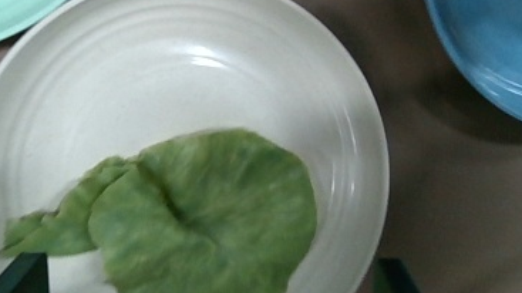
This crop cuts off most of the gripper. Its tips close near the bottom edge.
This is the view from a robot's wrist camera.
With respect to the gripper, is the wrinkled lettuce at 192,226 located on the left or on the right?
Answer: left
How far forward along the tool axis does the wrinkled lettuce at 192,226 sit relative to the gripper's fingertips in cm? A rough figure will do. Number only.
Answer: 10
